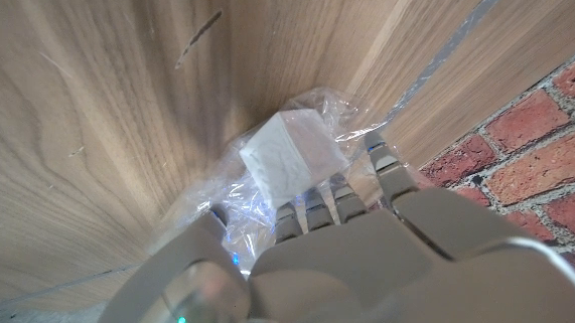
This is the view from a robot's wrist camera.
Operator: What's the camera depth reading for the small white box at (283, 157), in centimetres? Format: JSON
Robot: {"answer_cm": 11.4}
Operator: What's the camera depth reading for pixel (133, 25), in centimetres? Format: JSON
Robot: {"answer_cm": 8.2}
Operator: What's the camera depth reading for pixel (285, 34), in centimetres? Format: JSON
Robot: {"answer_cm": 10.2}
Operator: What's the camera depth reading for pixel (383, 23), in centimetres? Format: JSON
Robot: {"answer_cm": 11.3}
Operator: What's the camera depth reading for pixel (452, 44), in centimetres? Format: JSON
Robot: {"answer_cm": 14.0}
